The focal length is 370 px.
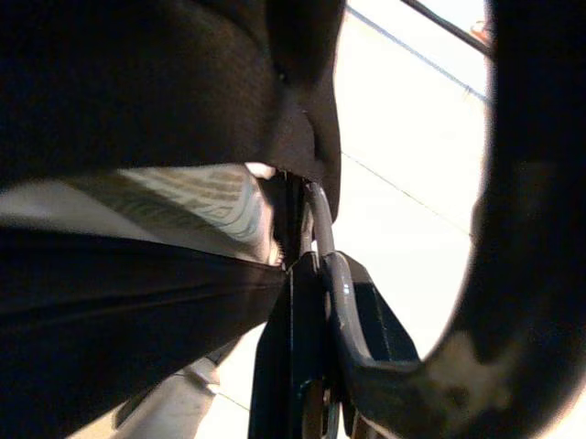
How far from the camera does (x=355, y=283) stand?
80 mm

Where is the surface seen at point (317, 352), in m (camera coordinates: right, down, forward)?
(0.005, 0.025, 0.069)

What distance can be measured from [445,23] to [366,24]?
186 mm

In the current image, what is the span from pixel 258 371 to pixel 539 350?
0.150 ft

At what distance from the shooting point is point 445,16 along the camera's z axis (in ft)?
2.729

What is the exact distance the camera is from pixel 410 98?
0.805 meters

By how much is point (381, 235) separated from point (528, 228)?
0.724 meters

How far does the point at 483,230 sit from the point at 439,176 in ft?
2.580

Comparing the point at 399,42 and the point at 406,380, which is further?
the point at 399,42

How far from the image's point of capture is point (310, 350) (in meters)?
0.069

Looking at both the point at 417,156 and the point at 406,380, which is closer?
the point at 406,380

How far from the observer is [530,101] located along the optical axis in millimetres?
52

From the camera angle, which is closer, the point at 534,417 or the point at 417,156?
the point at 534,417

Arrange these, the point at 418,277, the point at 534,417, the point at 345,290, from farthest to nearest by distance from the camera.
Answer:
the point at 418,277 → the point at 345,290 → the point at 534,417

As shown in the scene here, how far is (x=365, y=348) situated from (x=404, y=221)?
74.9 cm

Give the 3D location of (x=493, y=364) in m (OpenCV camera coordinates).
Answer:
(0.033, 0.024, 0.061)

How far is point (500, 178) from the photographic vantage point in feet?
0.222

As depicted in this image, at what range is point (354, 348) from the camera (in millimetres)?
65

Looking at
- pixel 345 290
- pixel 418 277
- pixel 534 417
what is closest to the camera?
pixel 534 417

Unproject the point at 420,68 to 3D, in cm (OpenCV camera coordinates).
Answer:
(27.8, -32.0, 81.2)

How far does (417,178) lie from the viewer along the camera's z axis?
2.602 ft

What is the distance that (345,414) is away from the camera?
0.068 m

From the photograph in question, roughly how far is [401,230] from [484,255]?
2.444ft
